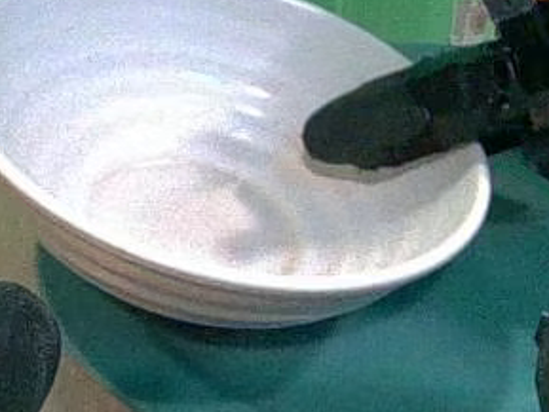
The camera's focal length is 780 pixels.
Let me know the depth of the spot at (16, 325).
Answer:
8.8 centimetres
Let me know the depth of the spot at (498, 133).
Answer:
23.3 centimetres
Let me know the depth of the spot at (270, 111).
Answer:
28.3 centimetres
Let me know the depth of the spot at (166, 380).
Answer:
19.8 centimetres
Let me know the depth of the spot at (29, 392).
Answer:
9.0 centimetres
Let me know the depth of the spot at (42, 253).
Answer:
23.3 centimetres
